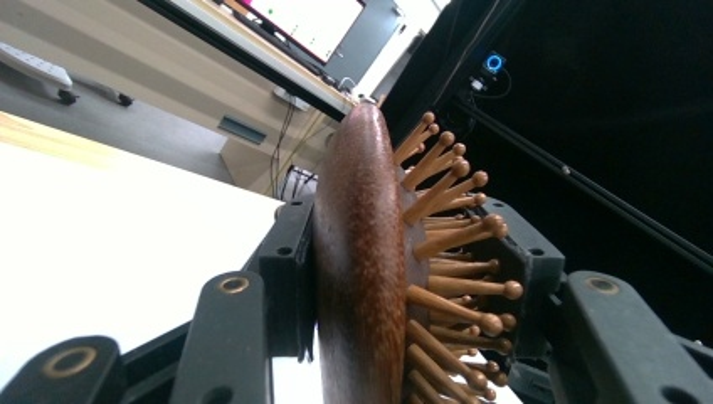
Tell me the distance between the camera and pixel column 172, row 160.
[a] 4.2 feet
[b] 5.8 feet
Answer: b
Next: pixel column 587, row 165 or the brush seen at column 362, row 270, which is closer to the camera?
[a] pixel column 587, row 165
[b] the brush seen at column 362, row 270
Answer: b
I need to know: is the lit screen seen at column 306, row 21 over 10 feet from the camera?
[a] No
[b] Yes
Answer: a
Can you tell how far pixel column 232, row 44 is from the camera?
[a] 1.7 feet
[b] 3.4 feet
Answer: b
Check whether the distance from the camera to pixel column 621, row 273 exceeds 5.4 feet.
[a] No
[b] Yes
Answer: a
